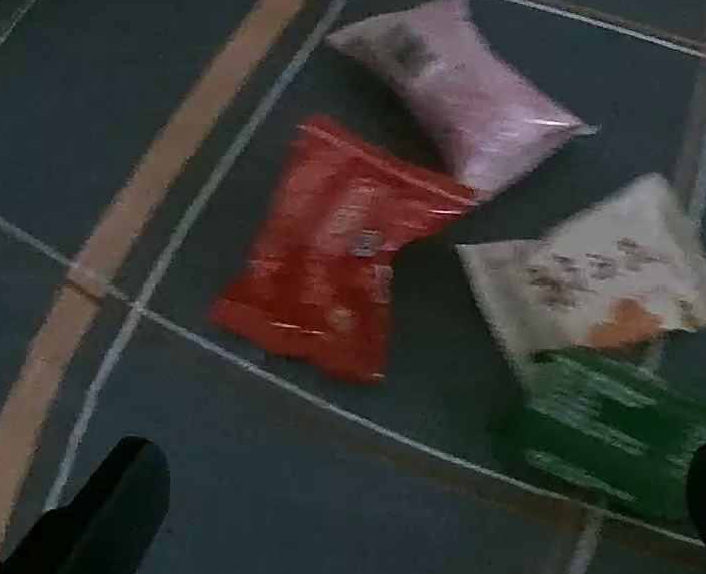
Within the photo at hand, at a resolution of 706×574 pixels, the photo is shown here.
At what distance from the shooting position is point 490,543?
0.640ft

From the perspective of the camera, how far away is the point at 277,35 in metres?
0.298

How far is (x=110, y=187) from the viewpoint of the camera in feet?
0.917

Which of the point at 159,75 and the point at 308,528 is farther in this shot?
the point at 159,75

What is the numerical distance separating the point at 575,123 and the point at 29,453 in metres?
0.268

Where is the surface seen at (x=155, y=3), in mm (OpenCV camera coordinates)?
(-122, -167, 328)

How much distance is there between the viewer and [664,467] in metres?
0.167

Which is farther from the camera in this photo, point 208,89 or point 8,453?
point 208,89

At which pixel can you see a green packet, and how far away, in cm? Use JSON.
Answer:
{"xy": [618, 432], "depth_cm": 17.1}

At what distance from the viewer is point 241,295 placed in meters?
0.230

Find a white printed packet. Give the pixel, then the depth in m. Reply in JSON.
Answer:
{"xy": [603, 271], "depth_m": 0.206}

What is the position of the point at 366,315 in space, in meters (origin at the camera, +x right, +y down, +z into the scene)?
(0.004, 0.010, 0.210)

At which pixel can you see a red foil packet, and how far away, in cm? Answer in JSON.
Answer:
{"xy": [332, 251], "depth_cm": 20.4}

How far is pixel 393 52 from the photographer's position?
24.4cm

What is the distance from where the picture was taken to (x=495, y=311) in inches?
8.44

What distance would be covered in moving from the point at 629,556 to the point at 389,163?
16.6cm

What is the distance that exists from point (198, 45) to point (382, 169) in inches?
6.10

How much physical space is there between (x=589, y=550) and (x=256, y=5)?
30.6cm

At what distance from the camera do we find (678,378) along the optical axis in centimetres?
20.2

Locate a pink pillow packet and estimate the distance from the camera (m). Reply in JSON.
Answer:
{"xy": [463, 91], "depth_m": 0.226}
